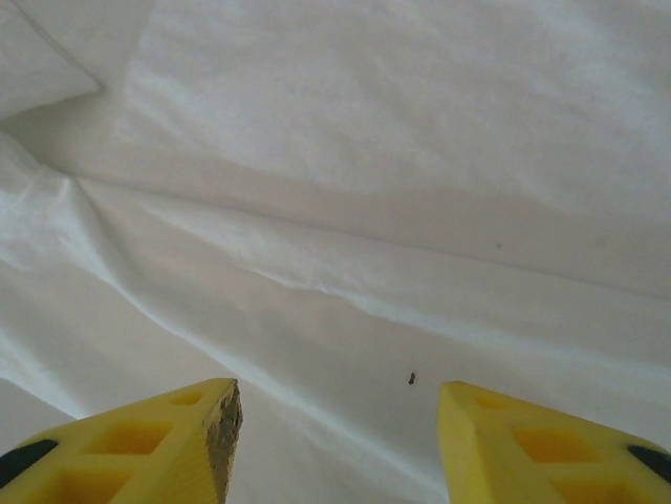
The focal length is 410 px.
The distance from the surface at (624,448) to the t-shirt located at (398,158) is 10.6 centimeters.
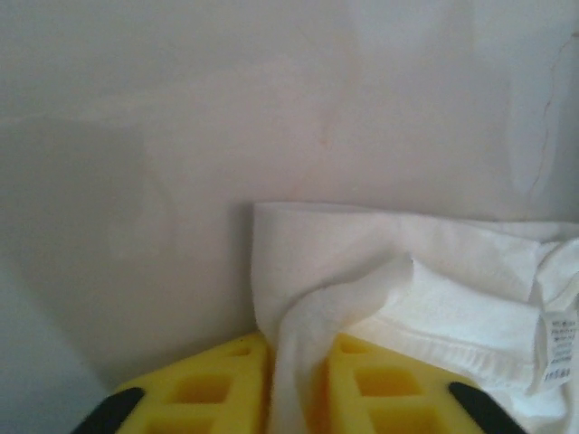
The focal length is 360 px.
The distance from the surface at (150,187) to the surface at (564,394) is 20.1 centimeters.
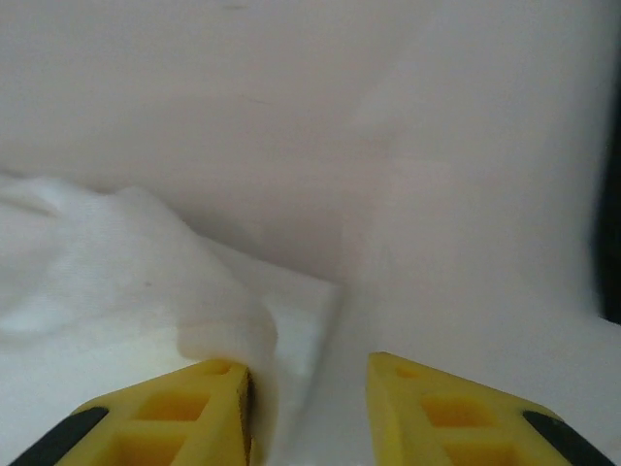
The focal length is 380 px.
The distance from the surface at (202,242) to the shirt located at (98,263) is 3.7 centimeters.
